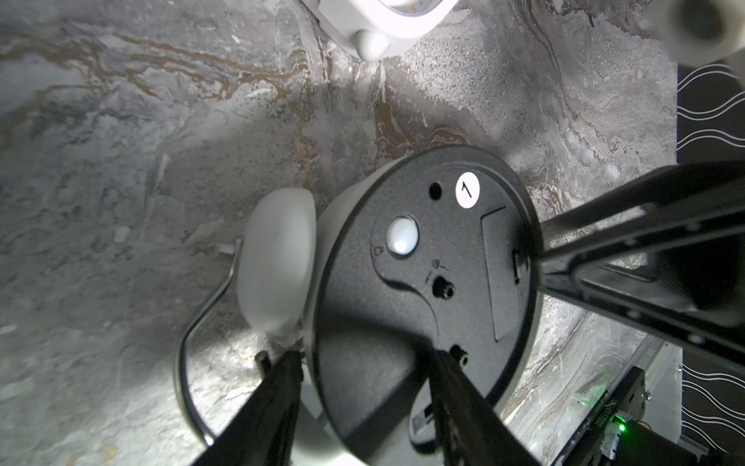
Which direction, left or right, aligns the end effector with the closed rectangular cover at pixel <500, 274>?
The answer is right.
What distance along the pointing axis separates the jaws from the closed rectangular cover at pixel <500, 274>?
About 30 mm, forward only.
